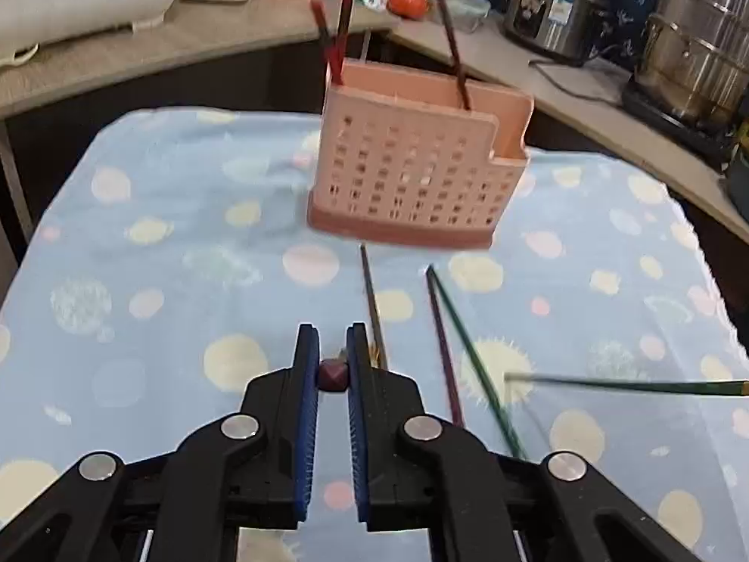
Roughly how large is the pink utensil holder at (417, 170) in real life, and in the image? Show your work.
Physical size ≈ 15.9 cm
Edge pixels: (406, 244), (435, 73)
Size in pixels = √((435 − 406)² + (244 − 73)²) = 173 px
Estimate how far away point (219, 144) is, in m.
0.49
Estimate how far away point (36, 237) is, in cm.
36.6
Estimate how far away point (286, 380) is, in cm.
9.4
